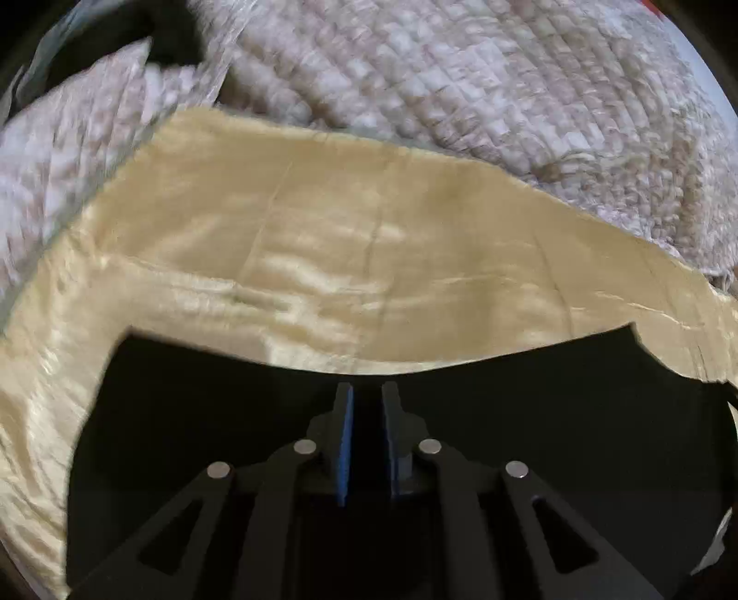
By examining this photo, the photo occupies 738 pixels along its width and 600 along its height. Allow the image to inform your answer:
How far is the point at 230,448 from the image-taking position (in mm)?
95

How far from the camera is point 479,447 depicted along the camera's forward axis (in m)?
0.106

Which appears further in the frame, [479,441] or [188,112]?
[188,112]

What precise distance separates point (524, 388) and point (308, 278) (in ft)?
0.434

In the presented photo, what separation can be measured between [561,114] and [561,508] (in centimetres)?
42.9

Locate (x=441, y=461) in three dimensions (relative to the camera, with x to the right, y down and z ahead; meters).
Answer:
(0.021, 0.040, 0.070)

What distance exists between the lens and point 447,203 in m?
0.227

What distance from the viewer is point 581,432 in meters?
0.106

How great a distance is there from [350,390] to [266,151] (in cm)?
23.8

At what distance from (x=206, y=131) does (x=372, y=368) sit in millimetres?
294

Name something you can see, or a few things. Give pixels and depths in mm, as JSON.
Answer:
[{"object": "black pants", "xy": [185, 416], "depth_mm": 98}, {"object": "golden satin sheet", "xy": [369, 259], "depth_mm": 180}, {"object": "quilted floral blanket", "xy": [461, 83], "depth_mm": 244}]

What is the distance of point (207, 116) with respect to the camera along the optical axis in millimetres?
223

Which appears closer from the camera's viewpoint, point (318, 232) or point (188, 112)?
point (318, 232)

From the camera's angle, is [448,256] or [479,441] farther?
[448,256]

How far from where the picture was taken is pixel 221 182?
0.192 m

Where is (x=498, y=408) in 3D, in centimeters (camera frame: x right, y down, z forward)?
(6.2, 4.2, 11.7)

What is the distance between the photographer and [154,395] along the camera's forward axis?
0.099 m

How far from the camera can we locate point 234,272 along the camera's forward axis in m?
0.149
